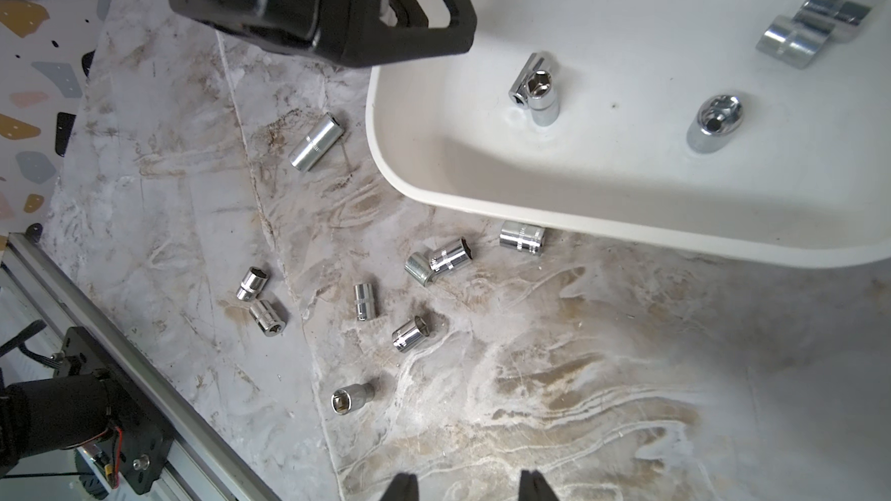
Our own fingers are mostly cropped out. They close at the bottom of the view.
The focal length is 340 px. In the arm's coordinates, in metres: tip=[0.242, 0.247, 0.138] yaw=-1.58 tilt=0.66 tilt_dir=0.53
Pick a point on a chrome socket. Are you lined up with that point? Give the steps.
Chrome socket: pixel (407, 337)
Where the gripper would land if lowered vertically: (544, 403)
Gap right in the image ≈ -0.086 m
Gap up in the image ≈ 0.036 m
Image right, in the arm's axes = (cos(yaw), sin(yaw)) = (cos(-1.58), sin(-1.58)) = (-0.009, -1.000)
Image up, in the arm's axes = (-sin(yaw), cos(yaw)) = (1.000, -0.009)
Move = gap right × image right + gap up × image up = -0.086 × (-0.009, -1.000) + 0.036 × (1.000, -0.009) = (0.037, 0.086) m
Goal = tip + move = (0.242, 0.247) + (0.037, 0.086) = (0.279, 0.333) m
Length of the move = √(0.037² + 0.086²) = 0.094 m
Lined up (within 0.02 m)? 0.094 ≥ 0.02, so no
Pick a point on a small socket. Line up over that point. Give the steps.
Small socket: pixel (270, 322)
Where the gripper would land if lowered vertically: (544, 403)
Gap right in the image ≈ -0.214 m
Gap up in the image ≈ 0.045 m
Image right, in the arm's axes = (cos(yaw), sin(yaw)) = (cos(-1.58), sin(-1.58)) = (-0.009, -1.000)
Image up, in the arm's axes = (-sin(yaw), cos(yaw)) = (1.000, -0.009)
Move = gap right × image right + gap up × image up = -0.214 × (-0.009, -1.000) + 0.045 × (1.000, -0.009) = (0.047, 0.214) m
Goal = tip + move = (0.242, 0.247) + (0.047, 0.214) = (0.289, 0.461) m
Length of the move = √(0.047² + 0.214²) = 0.219 m
Lined up to begin with (within 0.02 m)? 0.219 ≥ 0.02, so no
